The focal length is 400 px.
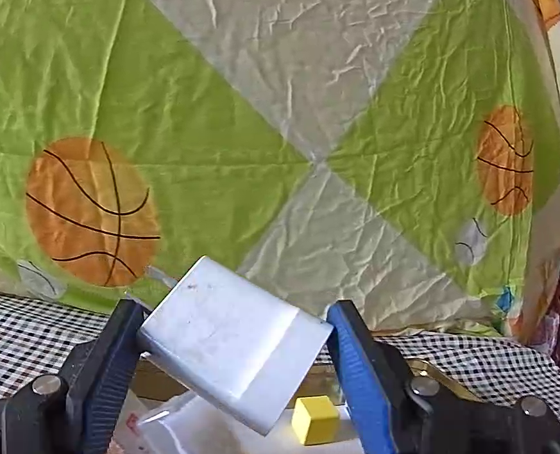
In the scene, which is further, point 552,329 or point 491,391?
point 552,329

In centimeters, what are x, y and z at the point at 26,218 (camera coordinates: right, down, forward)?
(-27.1, -0.6, 36.3)

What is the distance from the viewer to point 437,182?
485mm

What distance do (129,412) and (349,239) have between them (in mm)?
335

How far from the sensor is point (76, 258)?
385mm

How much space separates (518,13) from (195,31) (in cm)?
53.1

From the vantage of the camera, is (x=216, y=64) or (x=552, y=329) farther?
(x=552, y=329)

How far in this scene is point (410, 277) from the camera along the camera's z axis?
0.494m

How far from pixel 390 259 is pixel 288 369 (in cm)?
40.3

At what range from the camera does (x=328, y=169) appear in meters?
0.443

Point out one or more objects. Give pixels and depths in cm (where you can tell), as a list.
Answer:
- tray (453,378)
- white rectangular block (235,350): 10.5 cm
- yellow cube (314,419): 26.3 cm

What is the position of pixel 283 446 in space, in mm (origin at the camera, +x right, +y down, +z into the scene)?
(7, 163, 261)

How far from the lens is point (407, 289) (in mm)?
496

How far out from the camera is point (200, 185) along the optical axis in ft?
1.338

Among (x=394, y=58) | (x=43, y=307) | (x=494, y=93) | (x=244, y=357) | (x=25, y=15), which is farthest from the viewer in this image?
(x=494, y=93)

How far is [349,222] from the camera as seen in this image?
18.10 inches

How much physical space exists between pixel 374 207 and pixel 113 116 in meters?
0.313

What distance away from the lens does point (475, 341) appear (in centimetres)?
48.3
